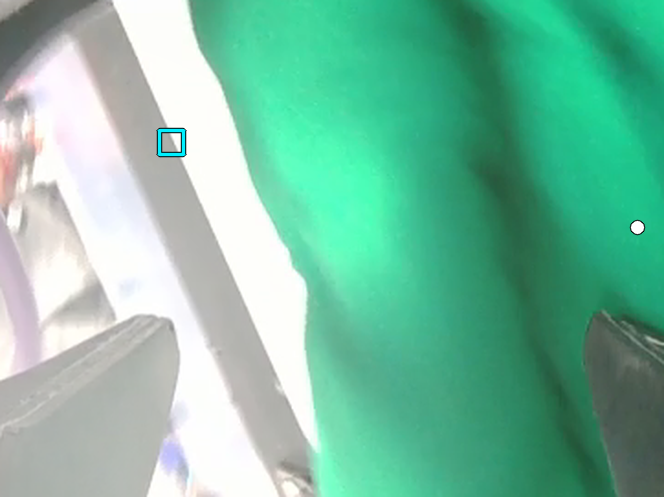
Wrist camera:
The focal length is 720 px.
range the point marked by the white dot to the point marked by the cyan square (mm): 328
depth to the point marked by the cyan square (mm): 412
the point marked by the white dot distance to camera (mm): 123
